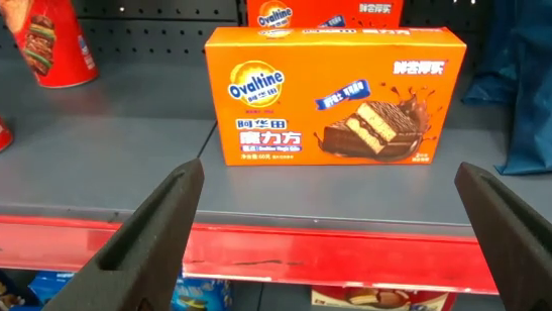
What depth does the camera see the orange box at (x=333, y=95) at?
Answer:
About 251 mm
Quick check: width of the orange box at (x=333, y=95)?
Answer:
About 109 mm
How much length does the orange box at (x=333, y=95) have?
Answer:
About 185 mm
